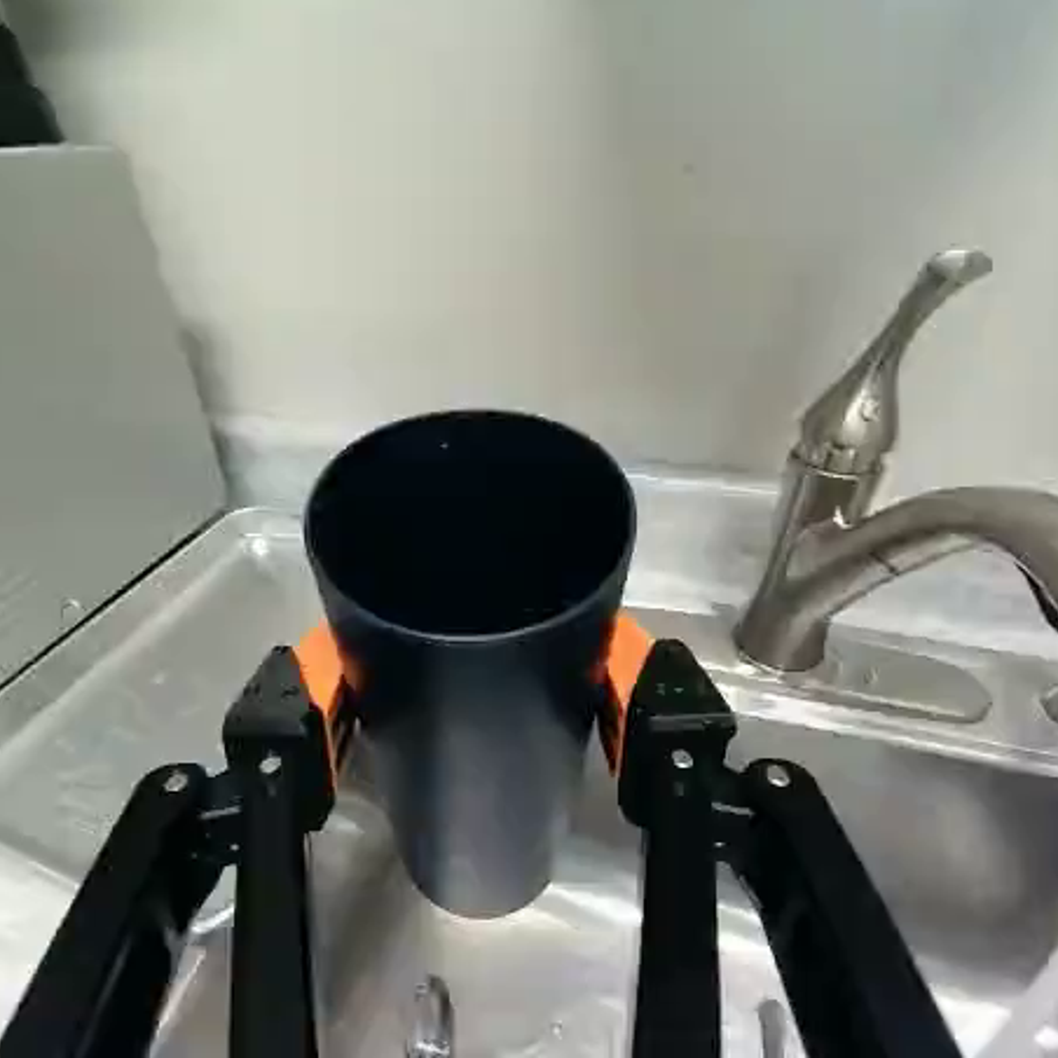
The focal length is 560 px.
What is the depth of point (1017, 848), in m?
0.345
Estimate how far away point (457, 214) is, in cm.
41.2
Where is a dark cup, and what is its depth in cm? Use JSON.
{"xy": [466, 532], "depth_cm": 18.1}
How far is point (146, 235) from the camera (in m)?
0.412
